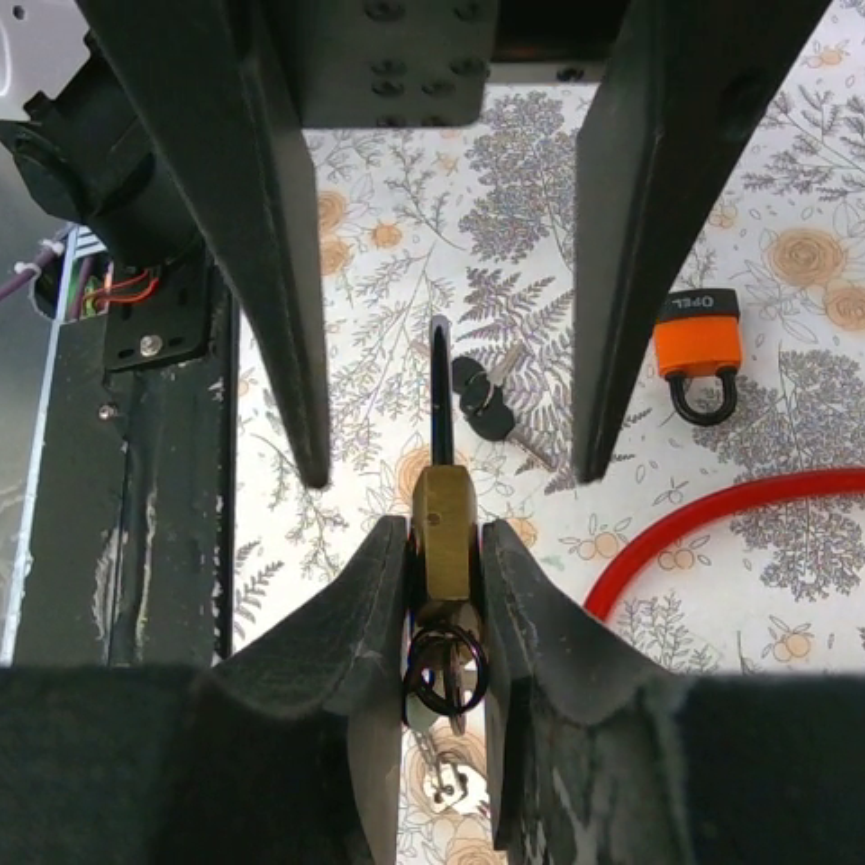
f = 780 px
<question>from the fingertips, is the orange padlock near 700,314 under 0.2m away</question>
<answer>No.</answer>
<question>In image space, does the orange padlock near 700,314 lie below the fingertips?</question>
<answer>No.</answer>
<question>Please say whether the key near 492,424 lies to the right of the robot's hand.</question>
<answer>Yes.</answer>
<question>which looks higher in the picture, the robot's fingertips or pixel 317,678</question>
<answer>The robot's fingertips.</answer>
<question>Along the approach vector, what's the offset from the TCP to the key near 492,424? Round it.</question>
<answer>About 0.19m.</answer>
